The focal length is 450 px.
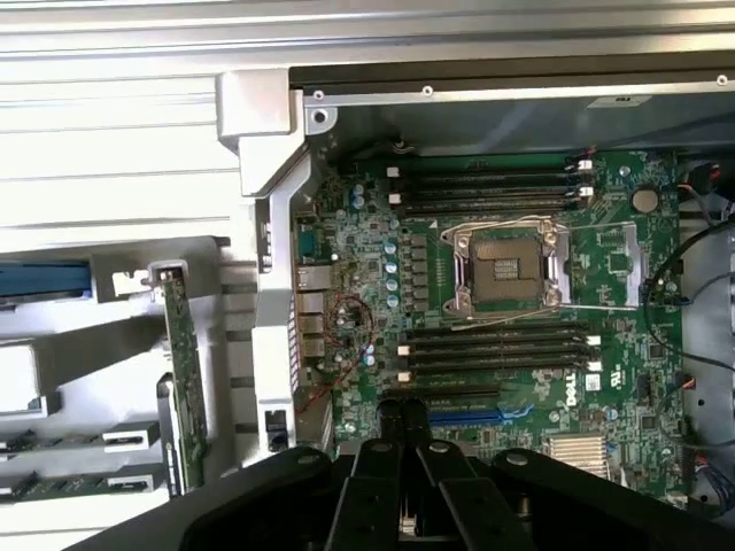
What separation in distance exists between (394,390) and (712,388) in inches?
10.18

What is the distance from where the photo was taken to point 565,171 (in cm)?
35.7

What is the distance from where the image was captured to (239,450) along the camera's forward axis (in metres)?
0.38

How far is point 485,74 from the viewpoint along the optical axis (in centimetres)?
21.0

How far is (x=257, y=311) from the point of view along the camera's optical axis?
0.710 feet

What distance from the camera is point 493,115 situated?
0.25 meters

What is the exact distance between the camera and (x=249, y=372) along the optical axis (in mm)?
382

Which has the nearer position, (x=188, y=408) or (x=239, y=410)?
(x=188, y=408)

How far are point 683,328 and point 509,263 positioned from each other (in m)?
0.15

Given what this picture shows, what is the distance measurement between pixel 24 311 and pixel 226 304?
6.40 inches

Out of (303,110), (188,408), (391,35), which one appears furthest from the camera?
(391,35)

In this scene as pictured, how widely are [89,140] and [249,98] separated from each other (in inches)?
9.62

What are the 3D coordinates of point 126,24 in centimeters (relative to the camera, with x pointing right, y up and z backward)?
(-19.8, 21.2, -36.9)

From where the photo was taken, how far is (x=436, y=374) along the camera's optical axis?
36.1 cm

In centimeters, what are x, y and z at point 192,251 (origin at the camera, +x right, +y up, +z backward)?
(-14.3, 2.4, -36.9)

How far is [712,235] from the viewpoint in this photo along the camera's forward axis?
1.170 feet

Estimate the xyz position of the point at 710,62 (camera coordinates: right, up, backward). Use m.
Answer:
(0.163, 0.104, -0.212)

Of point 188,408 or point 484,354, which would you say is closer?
point 188,408

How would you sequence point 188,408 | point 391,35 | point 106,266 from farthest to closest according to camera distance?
point 391,35, point 106,266, point 188,408

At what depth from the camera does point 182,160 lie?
37.3 centimetres

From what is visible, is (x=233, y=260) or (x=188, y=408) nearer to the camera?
(x=188, y=408)

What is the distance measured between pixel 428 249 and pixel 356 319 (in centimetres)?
8.0

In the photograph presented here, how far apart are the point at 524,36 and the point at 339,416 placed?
34.4 centimetres
